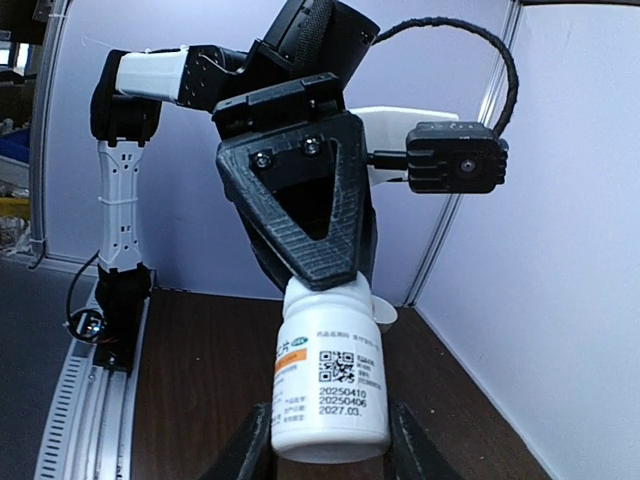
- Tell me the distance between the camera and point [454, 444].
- By my estimate, point [454, 444] is 507 millimeters from the camera.
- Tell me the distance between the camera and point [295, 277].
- By my estimate, point [295, 277] is 110 millimeters from the camera.
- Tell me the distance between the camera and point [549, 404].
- By my estimate, point [549, 404] is 528 millimeters from the camera.
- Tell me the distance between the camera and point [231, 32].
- By my estimate, point [231, 32] is 559 millimeters from the camera.
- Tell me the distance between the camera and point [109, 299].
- By my estimate, point [109, 299] is 448 millimeters from the camera.
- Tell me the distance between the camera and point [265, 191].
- By my estimate, point [265, 191] is 125 millimeters from the camera.
